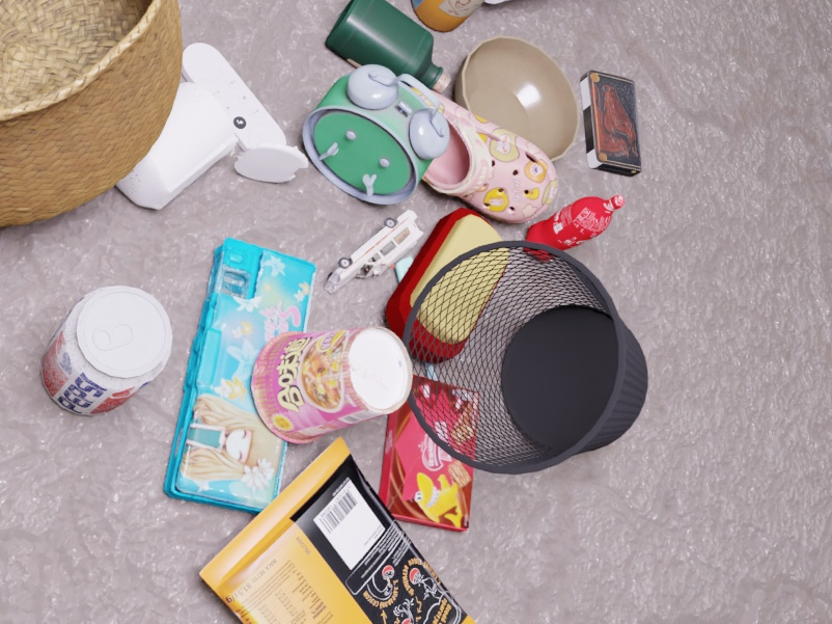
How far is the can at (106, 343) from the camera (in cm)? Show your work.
Opposite edges: (46, 350), (171, 350)
True span ~ 9.5 cm
Span in pixels = 171 - 46 = 125 px
Focal length ~ 950 px
Depth = focal length * true span / span in pixels = 950 * 9.5 / 125 = 72.2 cm
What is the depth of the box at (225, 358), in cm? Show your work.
Opposite edges: (266, 248), (216, 506)
True span ~ 22.7 cm
Span in pixels = sqrt((266 - 216)**2 + (506 - 248)**2) = 263 px
Depth = focal length * true span / span in pixels = 950 * 22.7 / 263 = 82.0 cm
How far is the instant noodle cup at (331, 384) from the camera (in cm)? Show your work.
Opposite edges: (250, 382), (412, 382)
True span ~ 13.4 cm
Span in pixels = 412 - 250 = 162 px
Depth = focal length * true span / span in pixels = 950 * 13.4 / 162 = 78.6 cm
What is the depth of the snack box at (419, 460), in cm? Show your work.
Opposite edges: (406, 404), (406, 521)
True span ~ 11.0 cm
Span in pixels = 521 - 404 = 117 px
Depth = focal length * true span / span in pixels = 950 * 11.0 / 117 = 89.3 cm
